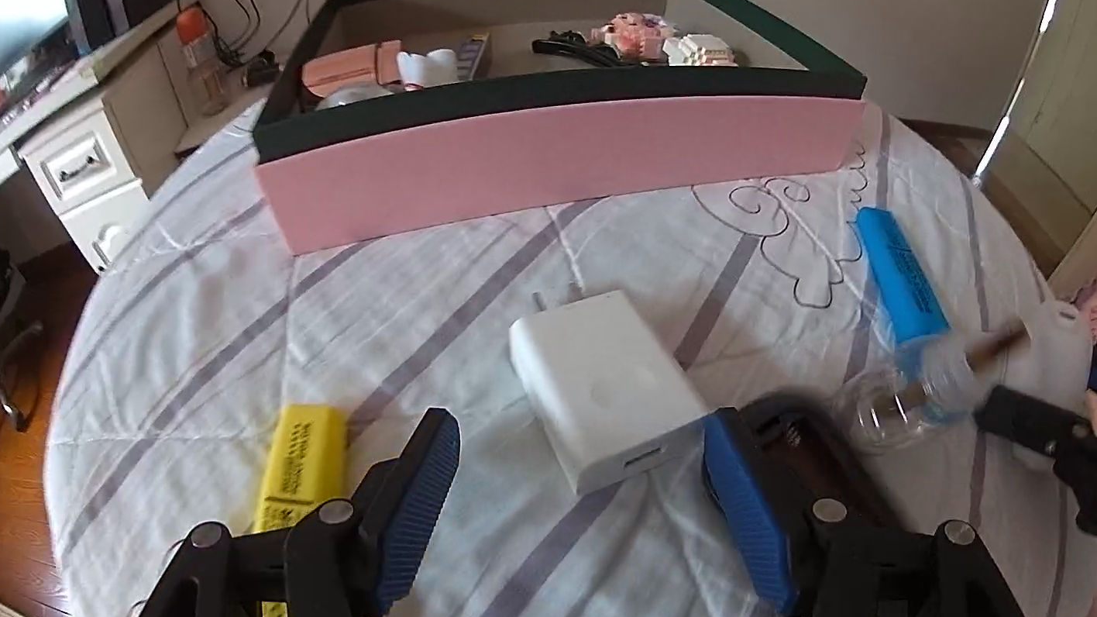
Teleop here, how wide is the white charger so I can set the jaws? (in cm) Answer in JSON.
Answer:
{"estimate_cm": 4}
Camera-to-yellow highlighter range? (in cm) Answer in JSON.
Answer:
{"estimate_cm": 11}
Depth to the white charger, please. (in cm) Answer in JSON.
Answer:
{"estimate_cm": 12}
